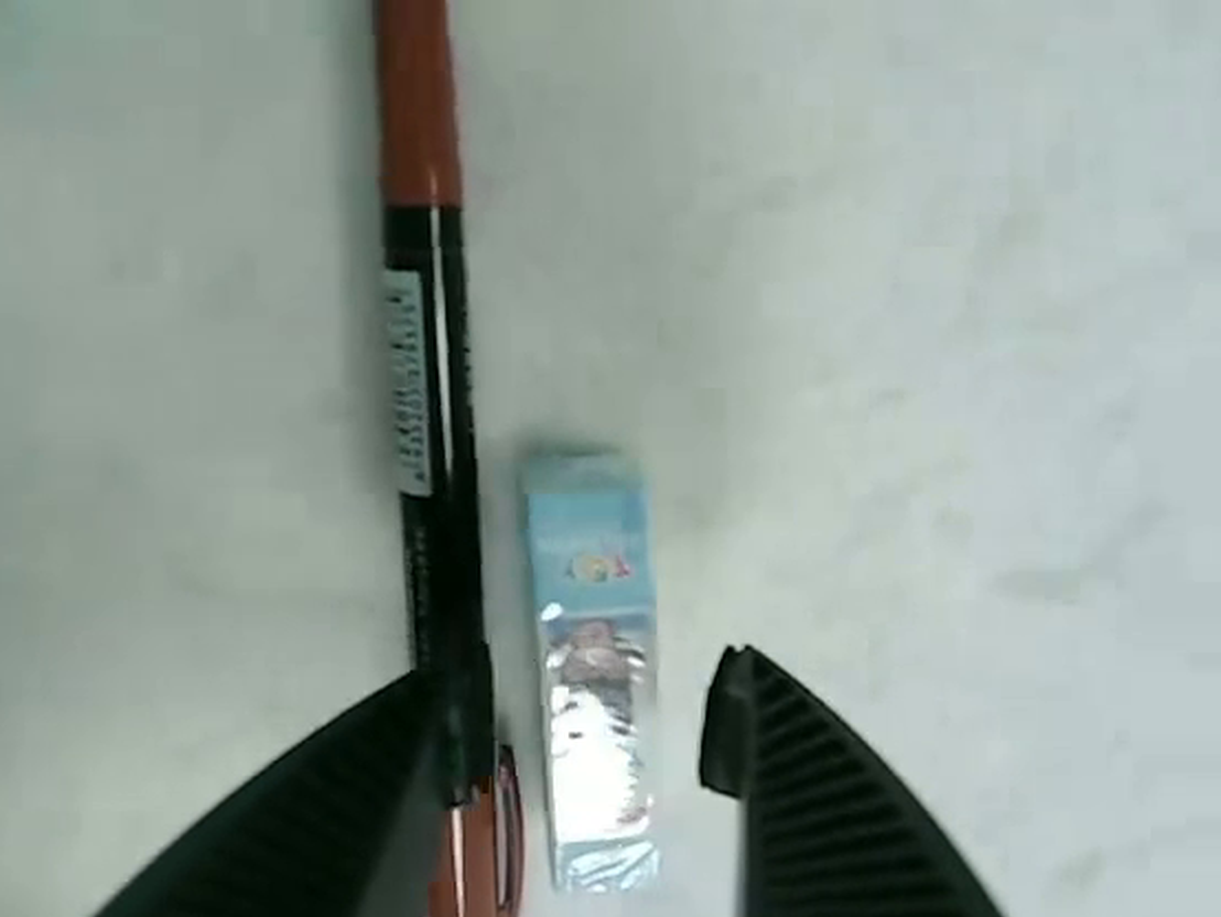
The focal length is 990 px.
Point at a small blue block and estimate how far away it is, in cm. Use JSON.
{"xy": [589, 554], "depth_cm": 14.1}
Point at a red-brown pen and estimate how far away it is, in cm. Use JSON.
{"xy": [419, 331], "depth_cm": 13.1}
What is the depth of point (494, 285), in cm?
13.6
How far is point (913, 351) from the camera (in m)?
0.14
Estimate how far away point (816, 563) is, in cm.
14.9
